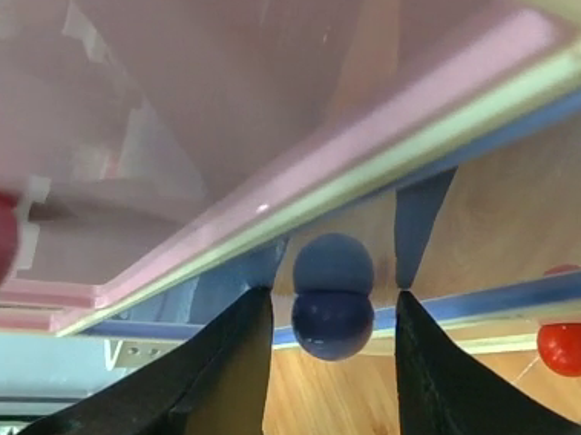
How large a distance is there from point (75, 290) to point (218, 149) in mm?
85

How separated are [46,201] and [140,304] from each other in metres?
0.062

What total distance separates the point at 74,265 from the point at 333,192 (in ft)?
0.237

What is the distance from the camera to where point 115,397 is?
8.7cm

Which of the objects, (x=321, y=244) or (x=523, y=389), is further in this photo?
(x=523, y=389)

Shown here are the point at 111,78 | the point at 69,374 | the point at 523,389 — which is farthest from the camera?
the point at 69,374

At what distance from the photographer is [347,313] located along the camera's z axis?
0.458 feet

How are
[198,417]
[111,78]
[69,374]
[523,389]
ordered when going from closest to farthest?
[111,78], [198,417], [523,389], [69,374]

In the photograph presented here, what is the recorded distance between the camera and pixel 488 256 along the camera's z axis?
0.109 m

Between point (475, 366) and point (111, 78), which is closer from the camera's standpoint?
point (111, 78)

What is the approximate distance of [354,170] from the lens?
0.067 metres

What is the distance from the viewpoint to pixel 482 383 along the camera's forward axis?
88 millimetres

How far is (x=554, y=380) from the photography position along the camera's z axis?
235mm

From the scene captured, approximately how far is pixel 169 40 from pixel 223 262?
2.37 inches

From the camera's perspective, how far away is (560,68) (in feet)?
0.140

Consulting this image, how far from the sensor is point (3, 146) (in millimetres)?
75

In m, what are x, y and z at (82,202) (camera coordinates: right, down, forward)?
(-0.028, -0.002, 0.092)

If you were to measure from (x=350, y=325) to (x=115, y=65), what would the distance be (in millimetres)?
93

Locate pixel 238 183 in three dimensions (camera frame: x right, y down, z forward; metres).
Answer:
(-0.006, -0.004, 0.084)

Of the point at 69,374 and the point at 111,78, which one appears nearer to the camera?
the point at 111,78

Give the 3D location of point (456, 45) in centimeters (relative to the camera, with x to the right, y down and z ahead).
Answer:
(1.3, -1.3, 5.0)

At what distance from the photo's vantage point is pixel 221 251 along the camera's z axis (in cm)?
10.4

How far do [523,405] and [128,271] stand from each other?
0.079m
